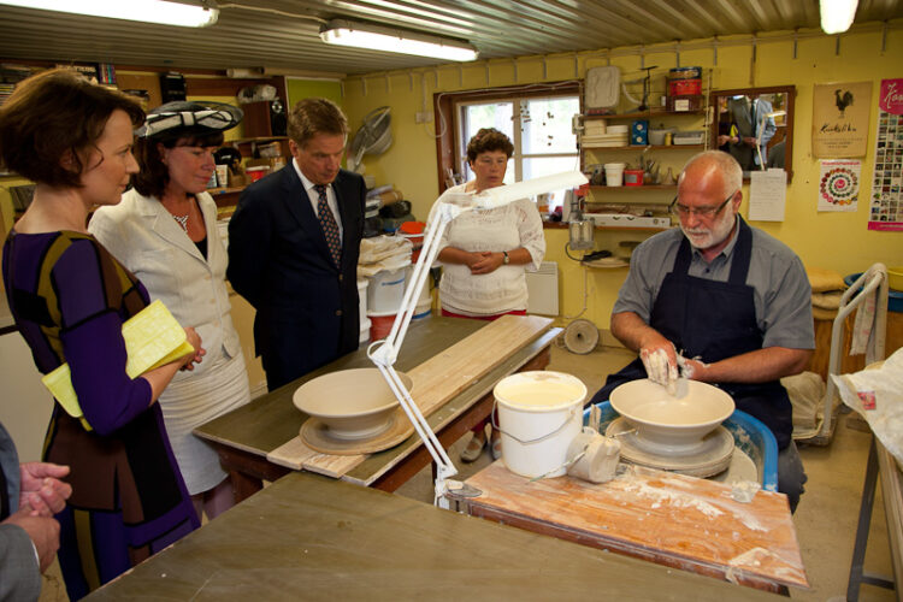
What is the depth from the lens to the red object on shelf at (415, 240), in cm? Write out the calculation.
Edge pixels: (418, 221), (411, 262)
Real span parallel to the image plane ~ 36.0 cm
Apparent span = sqrt((418 - 411)**2 + (262 - 221)**2) = 42 px
Focal length ~ 610 px
Depth = focal length * real span / apparent span = 610 * 36.0 / 42 = 522.9 cm
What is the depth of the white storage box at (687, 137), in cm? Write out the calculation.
Edge pixels: (672, 138), (706, 138)
Real span parallel to the image plane ~ 25.8 cm
Apparent span = 706 - 672 = 34 px
Depth = focal length * real span / apparent span = 610 * 25.8 / 34 = 462.9 cm
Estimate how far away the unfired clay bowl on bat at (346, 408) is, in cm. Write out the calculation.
Edge pixels: (292, 402), (399, 402)
Real span parallel to the image plane ~ 31.0 cm
Apparent span = 399 - 292 = 107 px
Depth = focal length * real span / apparent span = 610 * 31.0 / 107 = 176.7 cm
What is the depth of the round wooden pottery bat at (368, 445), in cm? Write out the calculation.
Edge pixels: (300, 441), (414, 428)
Real span parallel to the image plane ~ 32.0 cm
Apparent span = sqrt((414 - 300)**2 + (441 - 428)**2) = 115 px
Depth = focal length * real span / apparent span = 610 * 32.0 / 115 = 169.7 cm
